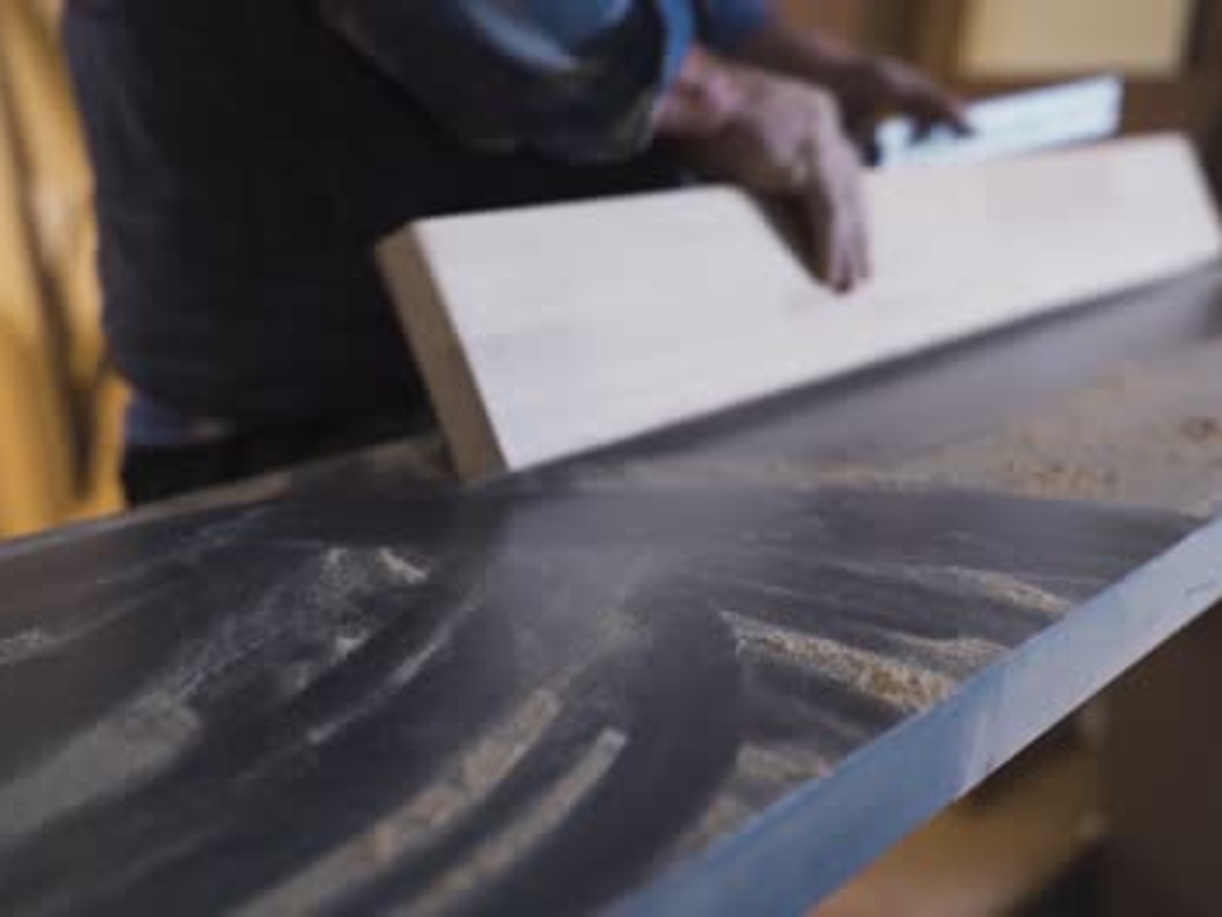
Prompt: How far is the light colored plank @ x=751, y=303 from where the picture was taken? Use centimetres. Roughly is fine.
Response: Around 104 cm

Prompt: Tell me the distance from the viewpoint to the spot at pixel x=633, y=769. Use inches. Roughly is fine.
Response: Around 24 in

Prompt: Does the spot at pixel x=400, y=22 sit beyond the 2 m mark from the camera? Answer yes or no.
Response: No

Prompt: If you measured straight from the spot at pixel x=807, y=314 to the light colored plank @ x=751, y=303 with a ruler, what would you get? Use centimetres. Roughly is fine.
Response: Around 6 cm

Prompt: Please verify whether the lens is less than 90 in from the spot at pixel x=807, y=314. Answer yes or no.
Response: Yes

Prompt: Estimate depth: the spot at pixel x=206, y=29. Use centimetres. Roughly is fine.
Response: Around 100 cm

